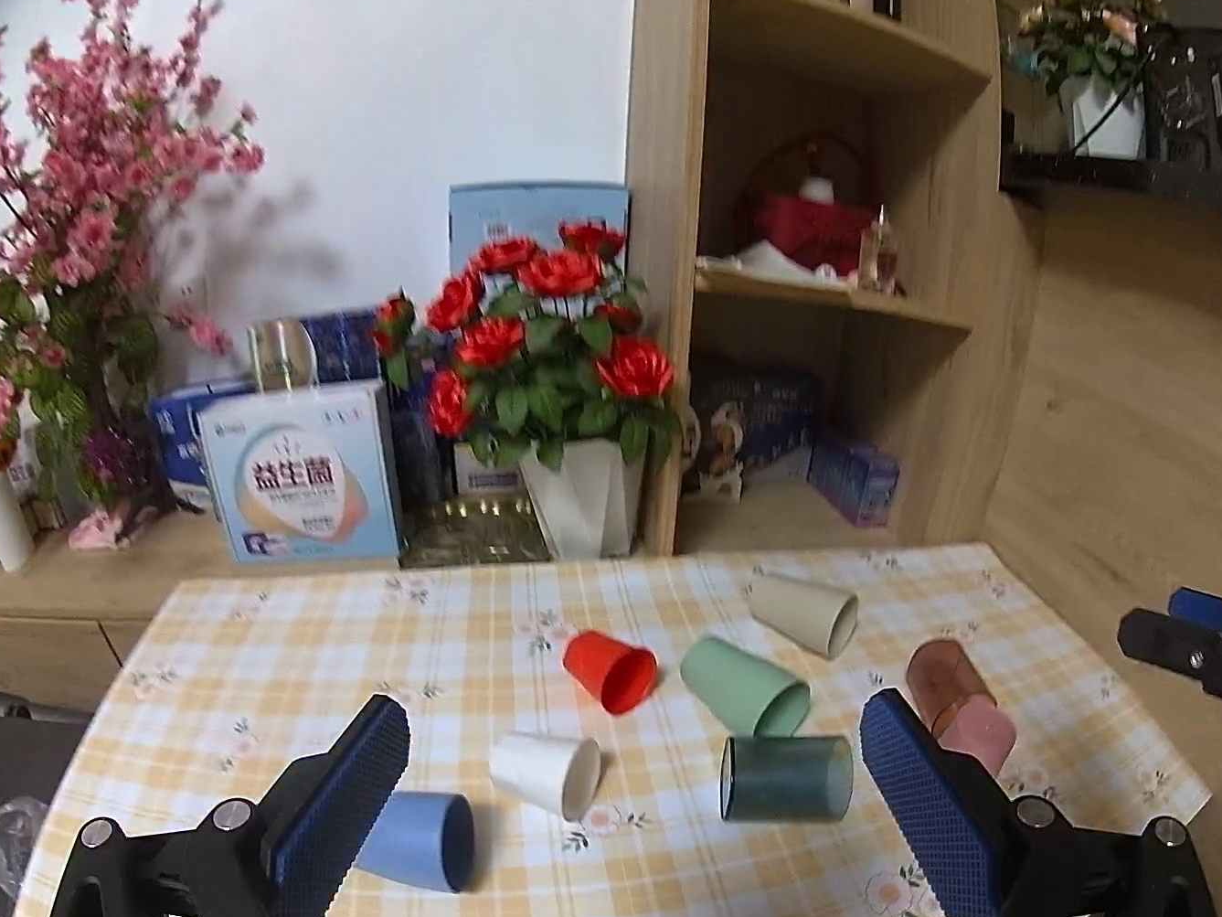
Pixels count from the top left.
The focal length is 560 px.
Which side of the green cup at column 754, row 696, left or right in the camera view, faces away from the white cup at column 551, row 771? Right.
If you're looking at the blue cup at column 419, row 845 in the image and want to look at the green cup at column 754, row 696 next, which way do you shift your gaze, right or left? Right.
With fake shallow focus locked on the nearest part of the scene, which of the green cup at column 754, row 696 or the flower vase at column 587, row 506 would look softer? The flower vase.
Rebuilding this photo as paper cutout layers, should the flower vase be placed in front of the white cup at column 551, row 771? No.
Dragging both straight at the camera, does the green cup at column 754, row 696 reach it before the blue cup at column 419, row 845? No.
